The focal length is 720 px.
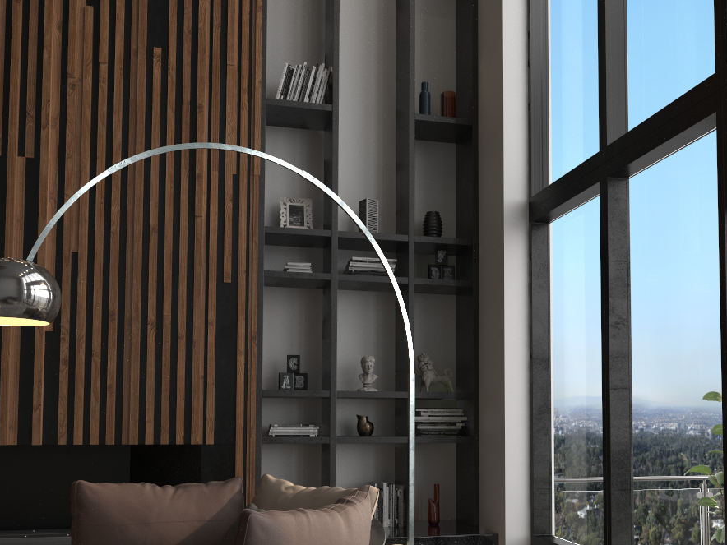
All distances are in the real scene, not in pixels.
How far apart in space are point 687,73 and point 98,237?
10.3ft

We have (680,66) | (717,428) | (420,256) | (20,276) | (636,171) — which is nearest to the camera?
(20,276)

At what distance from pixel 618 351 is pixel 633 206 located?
71 cm

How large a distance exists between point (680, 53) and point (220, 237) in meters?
2.59

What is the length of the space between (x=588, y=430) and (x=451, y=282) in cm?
141

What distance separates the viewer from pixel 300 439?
4.37 metres

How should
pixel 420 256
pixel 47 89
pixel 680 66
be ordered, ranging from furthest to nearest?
pixel 420 256
pixel 47 89
pixel 680 66

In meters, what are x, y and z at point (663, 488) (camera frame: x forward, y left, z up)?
(3.13, -1.36, -0.97)

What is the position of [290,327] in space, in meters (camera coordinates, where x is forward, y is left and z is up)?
(4.84, 0.49, -0.37)

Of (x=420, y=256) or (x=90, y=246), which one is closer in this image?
(x=90, y=246)

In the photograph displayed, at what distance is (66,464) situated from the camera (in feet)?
14.2

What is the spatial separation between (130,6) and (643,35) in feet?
9.46

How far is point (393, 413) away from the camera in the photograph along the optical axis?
4.87 metres

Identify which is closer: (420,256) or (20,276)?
(20,276)

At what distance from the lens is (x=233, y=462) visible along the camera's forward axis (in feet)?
13.6

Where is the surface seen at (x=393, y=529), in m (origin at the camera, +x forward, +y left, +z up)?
(4.34, -0.19, -1.61)

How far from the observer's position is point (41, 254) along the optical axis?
4.10 m

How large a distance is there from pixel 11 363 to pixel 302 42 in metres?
2.86

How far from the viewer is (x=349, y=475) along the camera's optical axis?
4.72m

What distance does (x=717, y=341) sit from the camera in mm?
2896

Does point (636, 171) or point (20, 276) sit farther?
point (636, 171)

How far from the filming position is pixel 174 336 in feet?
13.8

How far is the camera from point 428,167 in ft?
17.3
